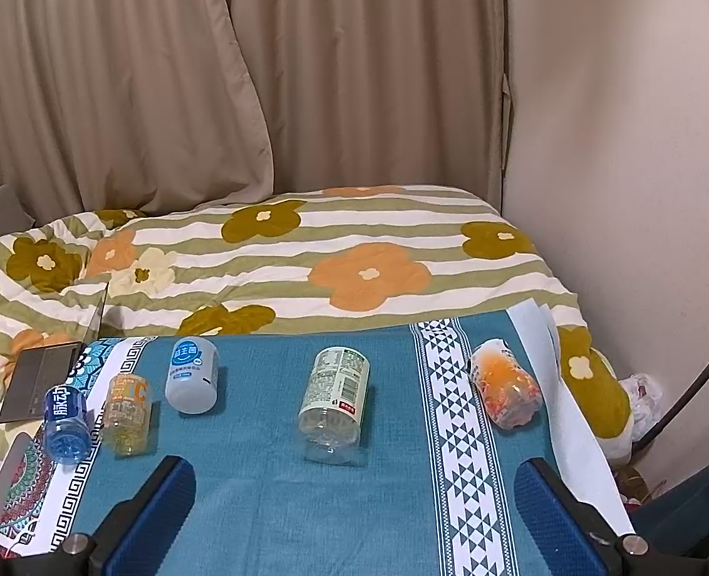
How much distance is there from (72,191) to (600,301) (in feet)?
6.537

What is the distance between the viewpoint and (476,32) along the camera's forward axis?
3.863 ft

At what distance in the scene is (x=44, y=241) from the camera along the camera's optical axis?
3.627 feet

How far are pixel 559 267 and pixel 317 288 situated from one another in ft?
2.511

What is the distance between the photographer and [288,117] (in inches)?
54.11

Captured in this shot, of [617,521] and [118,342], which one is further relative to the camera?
[118,342]

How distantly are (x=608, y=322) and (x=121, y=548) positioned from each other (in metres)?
1.083

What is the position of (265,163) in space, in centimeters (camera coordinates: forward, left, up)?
(129.7, 31.1, 44.9)

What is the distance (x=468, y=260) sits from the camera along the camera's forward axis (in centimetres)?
97.1

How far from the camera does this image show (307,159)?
146.4 cm

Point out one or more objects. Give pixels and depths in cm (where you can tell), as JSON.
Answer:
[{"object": "green-label clear cup", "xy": [334, 405]}, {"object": "yellow-orange cup", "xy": [129, 415], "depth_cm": 34.8}, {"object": "blue cup", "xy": [66, 418], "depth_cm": 33.5}, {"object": "white-blue cup", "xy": [190, 374], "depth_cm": 38.3}, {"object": "orange cup", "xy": [506, 391], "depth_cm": 35.0}]

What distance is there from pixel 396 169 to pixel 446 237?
56.1 centimetres

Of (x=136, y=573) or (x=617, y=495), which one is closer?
(x=136, y=573)

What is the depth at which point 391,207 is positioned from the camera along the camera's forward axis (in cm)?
122.5

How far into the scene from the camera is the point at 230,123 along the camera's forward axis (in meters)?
1.265

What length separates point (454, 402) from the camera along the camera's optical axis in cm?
40.4

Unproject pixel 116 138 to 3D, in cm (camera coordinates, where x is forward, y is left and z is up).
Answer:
(127.6, 95.1, 65.5)

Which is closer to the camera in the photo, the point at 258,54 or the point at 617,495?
the point at 617,495
